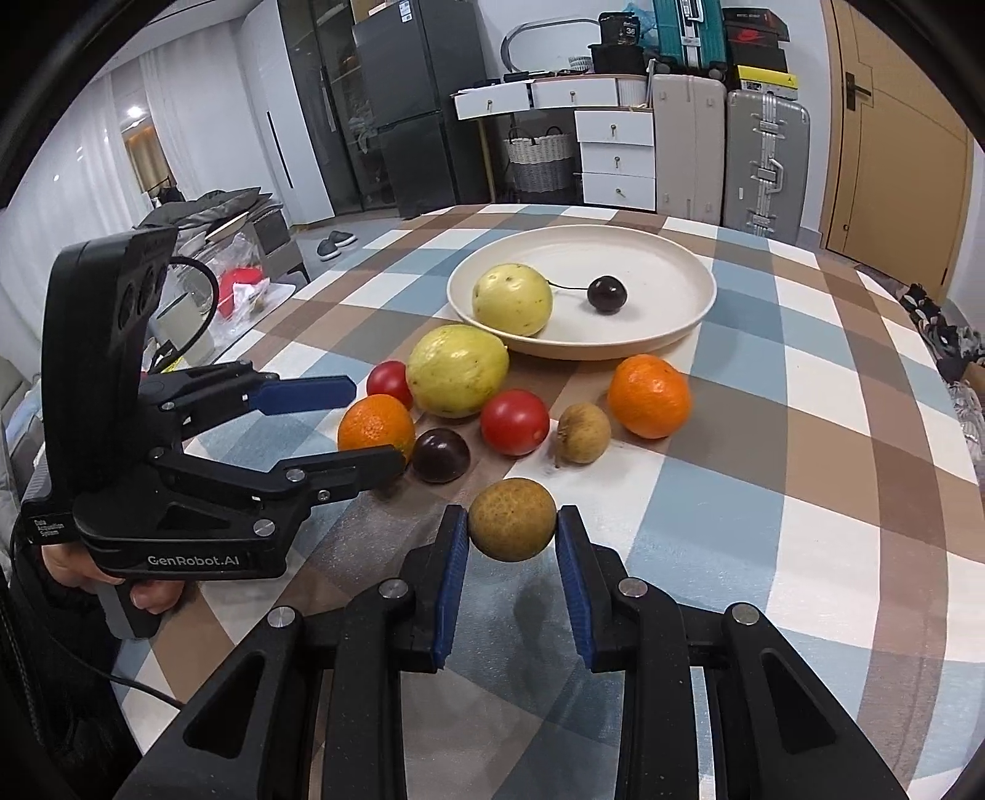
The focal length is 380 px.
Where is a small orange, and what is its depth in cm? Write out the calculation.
Location: (647, 392)
Opposite edges: (616, 368), (682, 425)
Span in pixels = √((682 - 616)² + (425 - 368)²) = 87 px
Physical span ≈ 4.0 cm
Distance = focal length × physical span / span in pixels = 380 × 4.0 / 87 = 17.5 cm
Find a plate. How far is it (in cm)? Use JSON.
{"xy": [671, 290], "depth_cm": 26.1}
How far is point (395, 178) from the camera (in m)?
1.877
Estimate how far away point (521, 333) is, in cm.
22.3
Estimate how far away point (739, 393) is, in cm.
19.1
